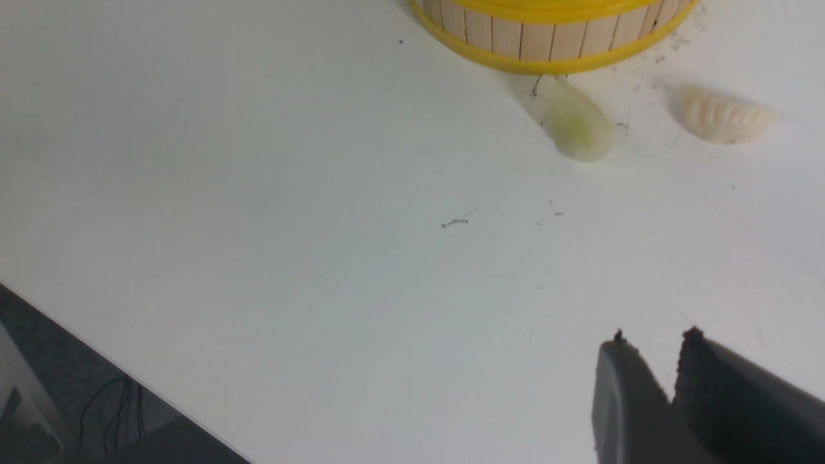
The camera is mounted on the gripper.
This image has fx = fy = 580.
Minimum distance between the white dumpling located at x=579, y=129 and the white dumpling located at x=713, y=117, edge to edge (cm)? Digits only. 4.4
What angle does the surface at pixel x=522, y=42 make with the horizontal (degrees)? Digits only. 88
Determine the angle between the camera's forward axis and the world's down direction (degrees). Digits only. 20
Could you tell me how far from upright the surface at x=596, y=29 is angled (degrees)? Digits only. 5
